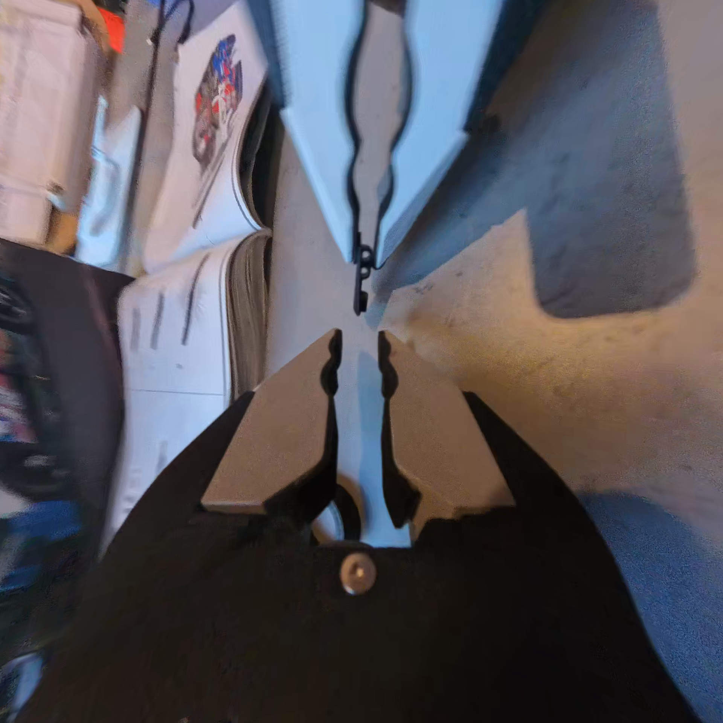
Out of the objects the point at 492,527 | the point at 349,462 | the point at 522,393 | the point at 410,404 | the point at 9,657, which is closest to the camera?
the point at 492,527

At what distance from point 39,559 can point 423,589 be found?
16.54 inches

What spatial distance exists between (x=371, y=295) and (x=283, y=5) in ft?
0.363

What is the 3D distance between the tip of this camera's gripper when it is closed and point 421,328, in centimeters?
3.1

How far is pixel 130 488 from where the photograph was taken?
0.293 m

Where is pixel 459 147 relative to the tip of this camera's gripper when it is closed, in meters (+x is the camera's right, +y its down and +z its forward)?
(0.035, -0.062, -0.044)

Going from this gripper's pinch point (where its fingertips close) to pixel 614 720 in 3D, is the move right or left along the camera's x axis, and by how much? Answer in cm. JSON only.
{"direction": "right", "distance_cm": 3.1}

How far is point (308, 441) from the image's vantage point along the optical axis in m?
0.078

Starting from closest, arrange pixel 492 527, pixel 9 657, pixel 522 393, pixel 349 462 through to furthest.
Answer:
pixel 492 527 → pixel 522 393 → pixel 349 462 → pixel 9 657

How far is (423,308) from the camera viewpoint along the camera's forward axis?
0.505ft

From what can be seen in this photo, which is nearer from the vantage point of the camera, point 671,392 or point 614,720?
point 614,720

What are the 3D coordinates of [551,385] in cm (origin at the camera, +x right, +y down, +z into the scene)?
(7.5, 0.9, 12.0)

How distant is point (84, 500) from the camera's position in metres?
0.310

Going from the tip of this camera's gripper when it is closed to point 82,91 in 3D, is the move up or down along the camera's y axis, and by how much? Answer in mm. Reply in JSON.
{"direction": "up", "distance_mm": 285}

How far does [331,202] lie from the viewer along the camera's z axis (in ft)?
0.409

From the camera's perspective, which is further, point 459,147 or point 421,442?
point 459,147

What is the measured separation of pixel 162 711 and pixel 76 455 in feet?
1.229

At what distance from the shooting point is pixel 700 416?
3.81 inches

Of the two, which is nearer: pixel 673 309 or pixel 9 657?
pixel 673 309

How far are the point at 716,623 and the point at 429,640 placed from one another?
4.49 inches

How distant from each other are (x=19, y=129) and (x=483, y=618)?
543mm

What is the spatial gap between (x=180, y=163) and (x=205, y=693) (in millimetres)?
417

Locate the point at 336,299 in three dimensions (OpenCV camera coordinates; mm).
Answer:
(-15, -38, 187)

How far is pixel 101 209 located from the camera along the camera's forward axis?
0.452 metres

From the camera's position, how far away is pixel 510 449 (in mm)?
76

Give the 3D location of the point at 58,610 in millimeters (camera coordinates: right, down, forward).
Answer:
(-265, 218, 265)

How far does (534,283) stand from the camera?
12.7 cm
